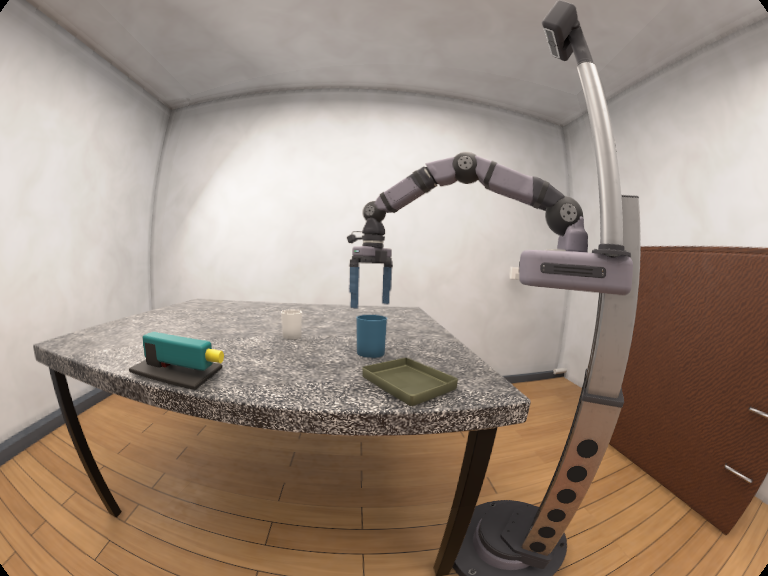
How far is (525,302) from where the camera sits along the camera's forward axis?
7.859 feet

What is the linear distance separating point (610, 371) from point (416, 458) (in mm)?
1183

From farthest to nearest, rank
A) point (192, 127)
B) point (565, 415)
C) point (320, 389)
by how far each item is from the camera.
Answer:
point (192, 127)
point (565, 415)
point (320, 389)

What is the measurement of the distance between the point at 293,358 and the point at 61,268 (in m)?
1.97

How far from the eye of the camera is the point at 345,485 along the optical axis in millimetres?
1117

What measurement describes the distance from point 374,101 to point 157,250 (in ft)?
7.96

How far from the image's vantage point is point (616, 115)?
1502 millimetres

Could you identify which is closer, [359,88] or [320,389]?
[320,389]

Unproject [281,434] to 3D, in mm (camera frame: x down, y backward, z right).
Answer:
(884, -1487, -618)

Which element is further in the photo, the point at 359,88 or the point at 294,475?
the point at 359,88

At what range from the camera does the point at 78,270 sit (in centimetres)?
118.8

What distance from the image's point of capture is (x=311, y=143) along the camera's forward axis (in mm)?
2124

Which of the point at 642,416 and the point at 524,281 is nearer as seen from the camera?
the point at 524,281

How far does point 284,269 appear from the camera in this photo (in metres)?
2.21

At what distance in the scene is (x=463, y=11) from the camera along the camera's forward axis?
1.08 metres

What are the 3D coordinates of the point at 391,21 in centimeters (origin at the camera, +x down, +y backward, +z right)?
(-168.1, -124.0, 4.7)

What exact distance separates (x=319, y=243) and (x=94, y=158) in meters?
2.04

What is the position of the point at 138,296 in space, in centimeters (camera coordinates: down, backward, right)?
(7.8, -193.1, -225.0)

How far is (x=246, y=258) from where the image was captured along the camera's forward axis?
2.18 m

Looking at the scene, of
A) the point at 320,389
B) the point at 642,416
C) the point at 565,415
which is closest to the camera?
the point at 320,389

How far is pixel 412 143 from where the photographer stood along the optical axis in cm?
218.6

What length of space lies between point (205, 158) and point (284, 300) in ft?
5.00

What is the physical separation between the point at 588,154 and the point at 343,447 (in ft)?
10.08
